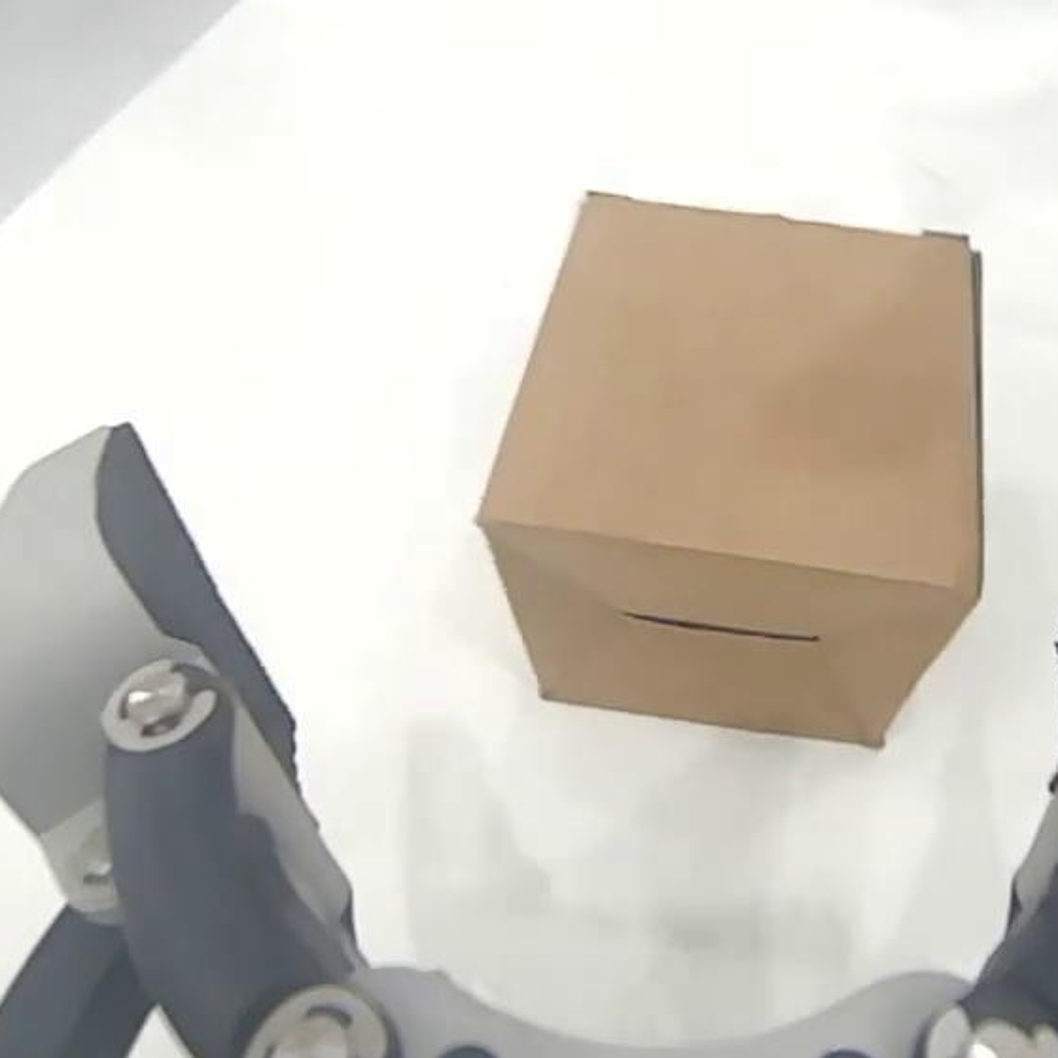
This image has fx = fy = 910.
Compared to 200 millimeters, is the carton wider?
No
